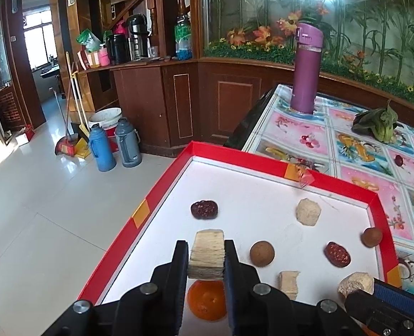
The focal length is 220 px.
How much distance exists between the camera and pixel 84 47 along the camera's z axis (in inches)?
54.04

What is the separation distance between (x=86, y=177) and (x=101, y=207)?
0.41 meters

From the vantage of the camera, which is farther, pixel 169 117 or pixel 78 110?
pixel 78 110

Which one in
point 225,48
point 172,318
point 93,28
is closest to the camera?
point 172,318

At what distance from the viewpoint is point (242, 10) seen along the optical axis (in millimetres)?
1099

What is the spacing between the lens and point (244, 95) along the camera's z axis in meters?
1.34

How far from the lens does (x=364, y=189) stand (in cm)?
22.8

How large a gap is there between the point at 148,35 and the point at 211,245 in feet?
5.76

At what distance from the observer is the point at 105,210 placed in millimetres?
1241

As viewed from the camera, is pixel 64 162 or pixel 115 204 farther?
pixel 64 162

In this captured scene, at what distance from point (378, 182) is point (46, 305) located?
1.32 metres

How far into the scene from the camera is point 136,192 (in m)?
1.37

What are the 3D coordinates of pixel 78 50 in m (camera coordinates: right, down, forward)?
(-1.020, -0.994, 1.383)

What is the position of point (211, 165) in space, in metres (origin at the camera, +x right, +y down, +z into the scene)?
(0.006, -0.003, 0.285)

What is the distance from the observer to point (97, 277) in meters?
0.14

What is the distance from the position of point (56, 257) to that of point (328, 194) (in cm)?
129.5

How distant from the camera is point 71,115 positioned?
1.84m

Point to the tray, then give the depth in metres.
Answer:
[281,166], 0.258 metres
